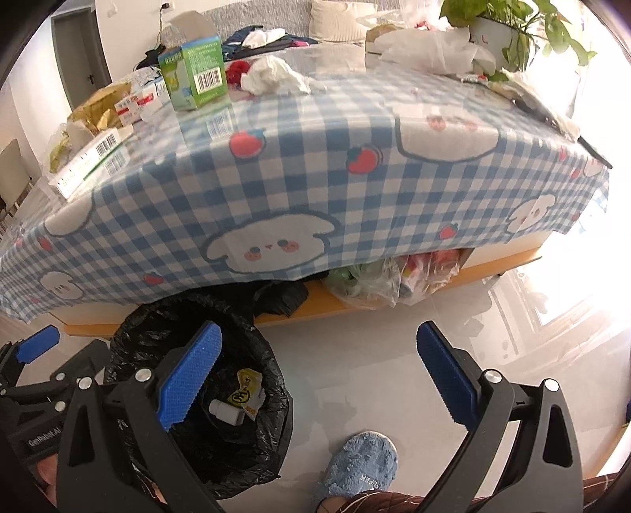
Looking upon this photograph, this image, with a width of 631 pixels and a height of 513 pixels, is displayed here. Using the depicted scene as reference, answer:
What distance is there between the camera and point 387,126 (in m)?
0.14

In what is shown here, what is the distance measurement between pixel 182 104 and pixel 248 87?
83 millimetres

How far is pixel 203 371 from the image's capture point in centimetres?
8.6

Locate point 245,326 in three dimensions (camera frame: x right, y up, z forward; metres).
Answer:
(-0.090, -0.081, 0.268)

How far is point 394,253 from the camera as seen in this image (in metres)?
0.27

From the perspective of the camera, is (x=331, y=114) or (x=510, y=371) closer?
(x=331, y=114)

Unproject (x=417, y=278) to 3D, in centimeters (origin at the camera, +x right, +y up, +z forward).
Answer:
(14.8, -3.4, 35.7)

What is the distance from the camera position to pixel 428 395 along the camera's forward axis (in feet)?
1.42

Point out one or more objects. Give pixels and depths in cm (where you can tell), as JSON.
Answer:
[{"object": "upright green carton", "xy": [195, 73], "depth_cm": 16.2}, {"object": "potted plant", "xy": [501, 19]}]

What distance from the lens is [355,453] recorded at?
0.33m

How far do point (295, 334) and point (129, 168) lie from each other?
1.555 feet

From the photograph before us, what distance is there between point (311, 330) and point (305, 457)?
291 mm

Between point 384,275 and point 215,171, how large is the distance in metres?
0.25

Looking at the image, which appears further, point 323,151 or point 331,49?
point 331,49

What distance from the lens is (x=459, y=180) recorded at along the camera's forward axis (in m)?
0.18

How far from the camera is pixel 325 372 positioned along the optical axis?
18.83 inches

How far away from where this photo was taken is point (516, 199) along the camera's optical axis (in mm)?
214

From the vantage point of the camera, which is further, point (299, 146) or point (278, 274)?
point (278, 274)
